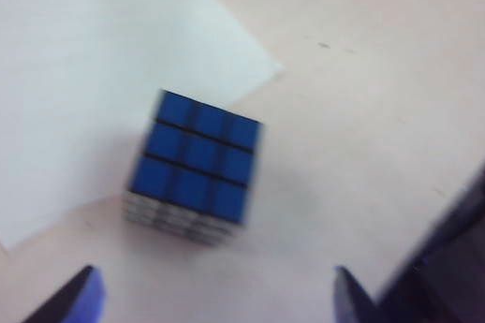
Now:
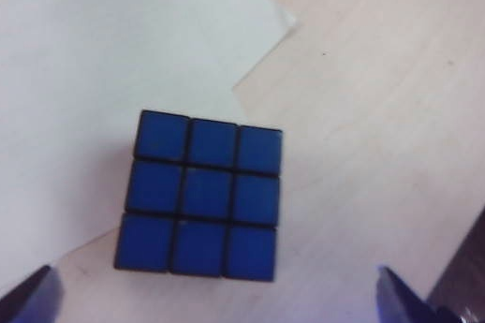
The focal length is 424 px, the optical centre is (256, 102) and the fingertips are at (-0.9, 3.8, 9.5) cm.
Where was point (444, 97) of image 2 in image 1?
[393, 145]
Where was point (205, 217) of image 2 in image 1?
[198, 169]
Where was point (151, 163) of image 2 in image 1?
[166, 126]
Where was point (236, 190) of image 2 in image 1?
[222, 155]
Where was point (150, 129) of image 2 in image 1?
[170, 104]
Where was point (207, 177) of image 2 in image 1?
[203, 143]
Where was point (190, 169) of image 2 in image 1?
[192, 135]
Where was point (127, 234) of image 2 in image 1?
[142, 169]
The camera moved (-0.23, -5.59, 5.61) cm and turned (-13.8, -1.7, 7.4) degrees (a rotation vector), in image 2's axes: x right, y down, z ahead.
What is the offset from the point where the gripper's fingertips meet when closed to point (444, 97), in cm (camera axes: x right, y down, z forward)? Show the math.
In image 1: (393, 145)
Lens distortion: small
With the camera's turn undone = (393, 145) rotated by (13.8, 1.7, -7.4) degrees = (406, 23)
Parallax in y = 23 - 97 = -74 px
Pixels from centre = 23 - 102 = -79 px
Depth = (focal length * move down - pixels from centre * move ahead) / parallax = (424 * (-5.59) - (-79) * 5.61) / (-74) = (-2370.16 - (-443.19)) / (-74) = -1926.97 / (-74) = 26.0 cm
Right of the camera = (x - centre x) * depth / focal length = (444 - 256) * 26.0 / 424 = 11.5 cm
Down from the camera = (y - centre y) * depth / focal length = (97 - 102) * 26.0 / 424 = -0.3 cm
Offset = (right, down, depth) - fingertips = (11.5, -0.3, 26.0) - (-0.9, 3.8, 9.5) = (12.4, -4.1, 16.5) cm
If I closed now, would that point be between the fingertips? no
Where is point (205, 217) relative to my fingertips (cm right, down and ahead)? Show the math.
In image 1: (198, 169)
Lens distortion: small
With the camera's turn undone = (198, 169) rotated by (13.8, 1.7, -7.4) degrees = (214, 72)
Parallax in y = 72 - 217 = -145 px
Pixels from centre = 72 - 102 = -30 px
Depth = (focal length * move down - pixels from centre * move ahead) / parallax = (424 * (-5.59) - (-30) * 5.61) / (-145) = (-2370.16 - (-168.3)) / (-145) = -2201.86 / (-145) = 15.2 cm
Right of the camera = (x - centre x) * depth / focal length = (205 - 256) * 15.2 / 424 = -1.8 cm
Down from the camera = (y - centre y) * depth / focal length = (217 - 102) * 15.2 / 424 = 4.1 cm
Offset = (right, down, depth) - fingertips = (-1.8, 4.1, 15.2) - (-0.9, 3.8, 9.5) = (-0.9, 0.3, 5.7) cm
If I closed now, would that point be between the fingertips? no
